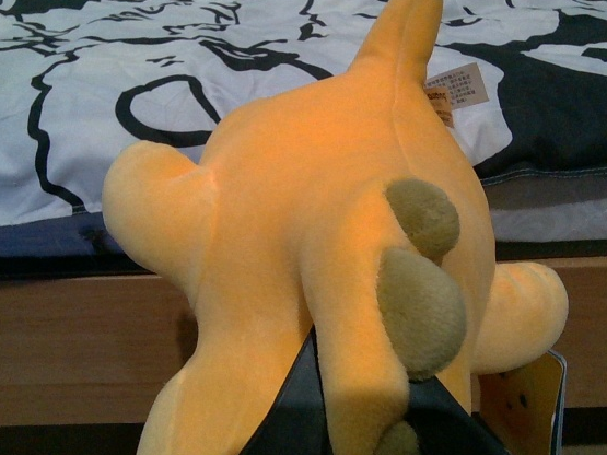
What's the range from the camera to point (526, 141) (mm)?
265 mm

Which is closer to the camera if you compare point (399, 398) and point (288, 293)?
point (399, 398)

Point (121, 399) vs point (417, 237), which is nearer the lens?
point (417, 237)

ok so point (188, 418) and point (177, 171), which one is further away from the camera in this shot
point (177, 171)

